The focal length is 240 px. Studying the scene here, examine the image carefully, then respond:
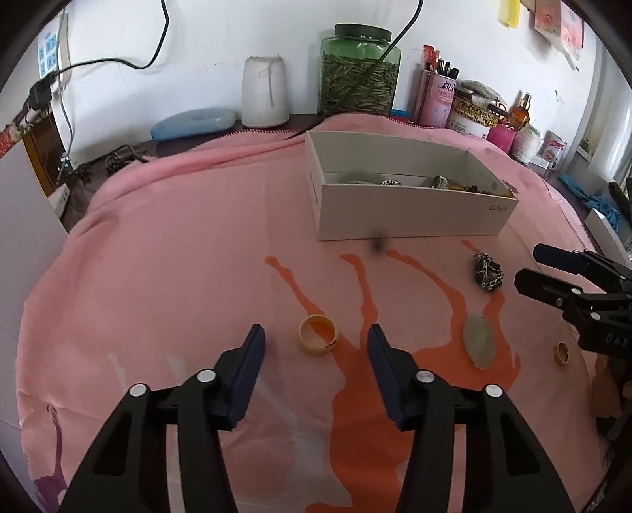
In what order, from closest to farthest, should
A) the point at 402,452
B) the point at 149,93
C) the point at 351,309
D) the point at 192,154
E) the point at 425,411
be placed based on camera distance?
the point at 425,411 < the point at 402,452 < the point at 351,309 < the point at 192,154 < the point at 149,93

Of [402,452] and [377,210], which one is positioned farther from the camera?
[377,210]

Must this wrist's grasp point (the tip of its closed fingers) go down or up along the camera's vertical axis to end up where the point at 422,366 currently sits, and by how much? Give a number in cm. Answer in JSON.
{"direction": "down", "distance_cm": 1.9}

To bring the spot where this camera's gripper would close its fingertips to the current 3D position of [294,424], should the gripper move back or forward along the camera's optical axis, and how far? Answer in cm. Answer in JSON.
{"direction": "back", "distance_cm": 3.3}

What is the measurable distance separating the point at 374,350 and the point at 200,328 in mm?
94

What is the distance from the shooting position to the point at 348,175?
218 millimetres

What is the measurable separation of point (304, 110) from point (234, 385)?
0.430 m

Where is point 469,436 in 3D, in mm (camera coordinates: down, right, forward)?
(57, 52, 55)

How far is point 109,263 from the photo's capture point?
0.477ft

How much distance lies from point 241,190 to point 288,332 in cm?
13.9

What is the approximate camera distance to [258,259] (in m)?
0.156

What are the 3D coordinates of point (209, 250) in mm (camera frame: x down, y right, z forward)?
(-13, -76, 159)

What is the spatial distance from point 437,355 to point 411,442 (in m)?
0.052

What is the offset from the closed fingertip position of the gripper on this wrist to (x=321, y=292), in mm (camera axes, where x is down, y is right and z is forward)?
(-21, 3, 14)

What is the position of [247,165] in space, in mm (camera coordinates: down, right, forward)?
(-107, -72, 228)

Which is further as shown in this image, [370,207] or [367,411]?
[370,207]

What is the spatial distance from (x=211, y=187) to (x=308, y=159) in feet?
0.308

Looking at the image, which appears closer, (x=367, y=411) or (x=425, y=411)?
(x=425, y=411)

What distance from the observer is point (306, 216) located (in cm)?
18.4

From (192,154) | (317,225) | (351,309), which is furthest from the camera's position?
(192,154)

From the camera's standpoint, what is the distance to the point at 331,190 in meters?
0.137

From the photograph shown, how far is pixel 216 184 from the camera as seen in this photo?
20.7cm

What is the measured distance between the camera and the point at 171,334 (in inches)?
4.71

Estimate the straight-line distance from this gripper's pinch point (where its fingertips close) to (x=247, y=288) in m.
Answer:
0.049

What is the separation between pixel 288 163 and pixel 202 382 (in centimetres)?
22.1

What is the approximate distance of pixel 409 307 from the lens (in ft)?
0.463

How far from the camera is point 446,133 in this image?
329 mm
